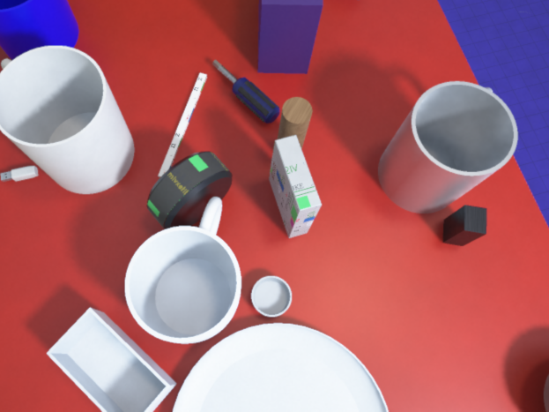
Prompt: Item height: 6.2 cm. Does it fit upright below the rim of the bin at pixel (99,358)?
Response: no

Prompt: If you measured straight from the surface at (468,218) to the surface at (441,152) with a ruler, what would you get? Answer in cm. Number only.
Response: 10.2

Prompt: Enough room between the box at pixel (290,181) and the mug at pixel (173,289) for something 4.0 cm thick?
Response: yes

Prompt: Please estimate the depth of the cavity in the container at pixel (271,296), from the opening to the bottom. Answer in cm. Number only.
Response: 1.3

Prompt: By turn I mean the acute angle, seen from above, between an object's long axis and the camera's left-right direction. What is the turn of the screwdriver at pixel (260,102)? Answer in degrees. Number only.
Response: 45

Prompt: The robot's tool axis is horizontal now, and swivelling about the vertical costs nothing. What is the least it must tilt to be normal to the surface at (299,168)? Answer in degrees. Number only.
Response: 90

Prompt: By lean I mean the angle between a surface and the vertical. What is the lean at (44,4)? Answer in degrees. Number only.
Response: 0

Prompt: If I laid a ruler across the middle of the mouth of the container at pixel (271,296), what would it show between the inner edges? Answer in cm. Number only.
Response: 3.6

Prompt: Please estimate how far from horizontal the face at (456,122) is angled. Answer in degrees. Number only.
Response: 89

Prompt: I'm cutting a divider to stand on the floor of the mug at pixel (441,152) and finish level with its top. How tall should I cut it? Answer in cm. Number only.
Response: 10.8

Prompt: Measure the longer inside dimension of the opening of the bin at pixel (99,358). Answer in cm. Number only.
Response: 9.6

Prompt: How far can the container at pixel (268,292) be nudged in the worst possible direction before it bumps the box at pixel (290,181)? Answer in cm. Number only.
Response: 4.5

